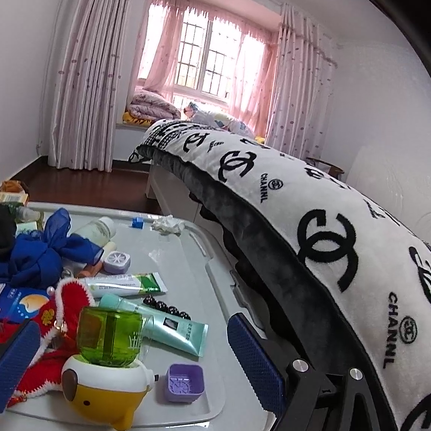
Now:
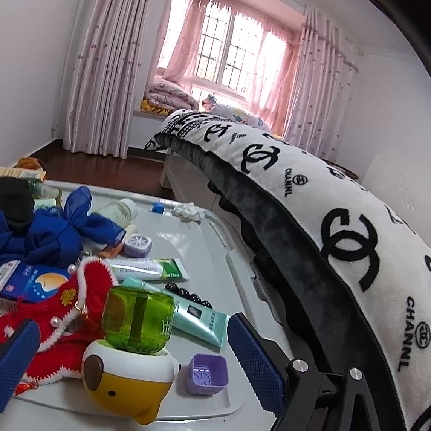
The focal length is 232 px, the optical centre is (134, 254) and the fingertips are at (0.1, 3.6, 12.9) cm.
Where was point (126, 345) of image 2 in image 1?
[99, 359]
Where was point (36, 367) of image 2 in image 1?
[24, 381]
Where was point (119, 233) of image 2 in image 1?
[98, 252]
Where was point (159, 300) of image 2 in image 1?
[128, 318]
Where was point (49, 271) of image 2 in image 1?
[32, 292]
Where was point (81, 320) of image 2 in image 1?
[61, 338]
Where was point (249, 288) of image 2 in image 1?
[228, 295]
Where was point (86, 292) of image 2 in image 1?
[63, 312]
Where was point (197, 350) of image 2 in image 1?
[174, 360]
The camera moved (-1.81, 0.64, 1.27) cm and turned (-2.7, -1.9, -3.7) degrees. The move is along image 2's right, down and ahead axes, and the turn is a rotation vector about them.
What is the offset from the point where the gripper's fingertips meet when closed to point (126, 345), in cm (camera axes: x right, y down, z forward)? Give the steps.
In image 1: (99, 359)
Lens distortion: too large to triangulate
Estimated depth ≈ 13.2 cm
Right of the camera ≈ -0.4 cm
Down from the camera ≈ 5.4 cm
Offset = (right, down, depth) - fingertips = (-0.4, 5.4, 13.2) - (0.1, 3.6, 12.9) = (-0.5, 1.8, 0.3) cm
Between the fingers? maybe
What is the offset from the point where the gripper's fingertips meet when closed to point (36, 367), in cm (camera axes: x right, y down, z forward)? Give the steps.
In image 1: (24, 381)
Lens distortion: too large to triangulate
Estimated depth ≈ 15.3 cm
Right of the camera ≈ -7.5 cm
Down from the camera ≈ 8.7 cm
Offset = (right, down, depth) - fingertips = (-7.5, 8.7, 15.3) - (0.1, 3.6, 12.9) = (-7.6, 5.1, 2.4) cm
Between the fingers? no
